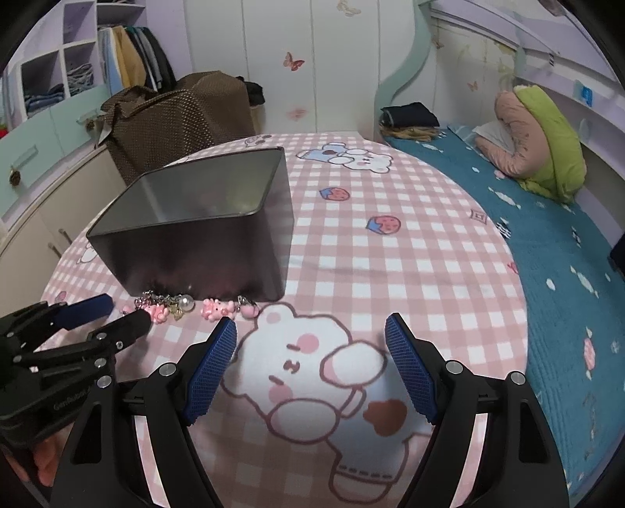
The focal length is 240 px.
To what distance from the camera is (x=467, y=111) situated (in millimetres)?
1191

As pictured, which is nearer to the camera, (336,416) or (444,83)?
(336,416)

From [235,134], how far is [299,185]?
0.865 meters

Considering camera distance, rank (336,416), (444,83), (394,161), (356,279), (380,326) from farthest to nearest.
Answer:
(444,83)
(394,161)
(356,279)
(380,326)
(336,416)

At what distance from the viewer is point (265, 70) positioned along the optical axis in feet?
3.639

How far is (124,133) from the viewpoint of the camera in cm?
64.7

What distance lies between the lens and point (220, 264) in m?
0.132

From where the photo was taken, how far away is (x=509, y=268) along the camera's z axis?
0.153 m

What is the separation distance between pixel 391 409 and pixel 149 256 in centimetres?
16.6

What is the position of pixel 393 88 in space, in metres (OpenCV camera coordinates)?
(0.524, -1.065, 1.161)

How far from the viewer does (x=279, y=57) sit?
105.3 cm

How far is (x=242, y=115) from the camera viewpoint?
94.1 cm

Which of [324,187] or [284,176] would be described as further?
[324,187]

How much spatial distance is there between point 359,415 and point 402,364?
37 mm

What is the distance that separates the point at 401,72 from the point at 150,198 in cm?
158.1

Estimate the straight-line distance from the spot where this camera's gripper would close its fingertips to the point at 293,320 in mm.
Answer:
19

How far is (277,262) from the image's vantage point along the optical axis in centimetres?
14.1

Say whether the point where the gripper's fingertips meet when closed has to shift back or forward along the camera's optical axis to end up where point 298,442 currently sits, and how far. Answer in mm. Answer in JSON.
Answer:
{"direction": "back", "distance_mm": 37}

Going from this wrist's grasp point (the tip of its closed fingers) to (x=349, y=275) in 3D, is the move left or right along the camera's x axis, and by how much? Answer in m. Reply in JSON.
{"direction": "right", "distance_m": 0.027}

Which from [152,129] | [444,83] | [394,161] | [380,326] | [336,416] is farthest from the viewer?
[444,83]

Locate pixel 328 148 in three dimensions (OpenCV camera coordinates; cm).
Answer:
(2.9, -16.9, 33.9)

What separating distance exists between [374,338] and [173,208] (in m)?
0.203

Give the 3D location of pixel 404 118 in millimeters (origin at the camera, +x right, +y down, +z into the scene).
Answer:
(527, -784, 1105)

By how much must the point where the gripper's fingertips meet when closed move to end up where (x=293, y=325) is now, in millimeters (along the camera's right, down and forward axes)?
(-10, 3, 13)

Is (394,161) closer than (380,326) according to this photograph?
No

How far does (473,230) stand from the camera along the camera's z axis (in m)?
0.189

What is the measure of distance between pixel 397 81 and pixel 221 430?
5.519 feet
